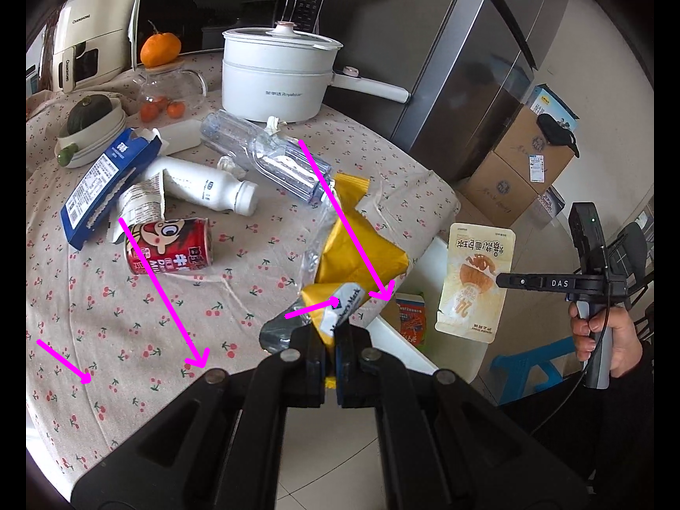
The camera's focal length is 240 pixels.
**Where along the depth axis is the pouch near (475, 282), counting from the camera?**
10.2 inches.

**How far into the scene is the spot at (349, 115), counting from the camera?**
27.4 inches.

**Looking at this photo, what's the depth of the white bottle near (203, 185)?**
9.3 inches.

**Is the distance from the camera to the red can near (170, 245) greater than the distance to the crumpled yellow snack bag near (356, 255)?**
Yes.

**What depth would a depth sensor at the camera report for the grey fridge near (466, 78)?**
17.2 inches.

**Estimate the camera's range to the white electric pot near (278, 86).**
13.2 inches.

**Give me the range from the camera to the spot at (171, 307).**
7.3 inches.

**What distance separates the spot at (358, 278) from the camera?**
4.1 inches.

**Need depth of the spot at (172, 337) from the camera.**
6.7 inches.

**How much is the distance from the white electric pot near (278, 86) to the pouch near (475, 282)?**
16.6 inches.

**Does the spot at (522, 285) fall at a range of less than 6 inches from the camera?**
No.

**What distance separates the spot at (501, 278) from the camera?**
9.4 inches.

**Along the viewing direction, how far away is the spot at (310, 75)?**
13.3 inches.

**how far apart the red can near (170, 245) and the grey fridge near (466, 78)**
27.8 inches.

